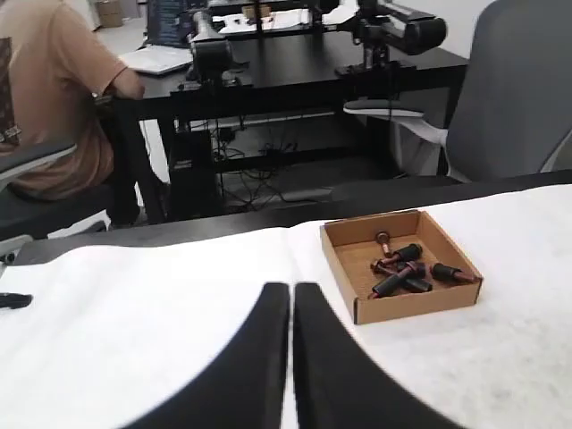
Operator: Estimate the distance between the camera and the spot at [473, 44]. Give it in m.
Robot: The spot at [473, 44] sits about 1.256 m away.
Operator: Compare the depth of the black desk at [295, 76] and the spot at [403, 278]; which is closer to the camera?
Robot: The closer one is the spot at [403, 278].
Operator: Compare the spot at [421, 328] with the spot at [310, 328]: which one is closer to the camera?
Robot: Closer: the spot at [310, 328]
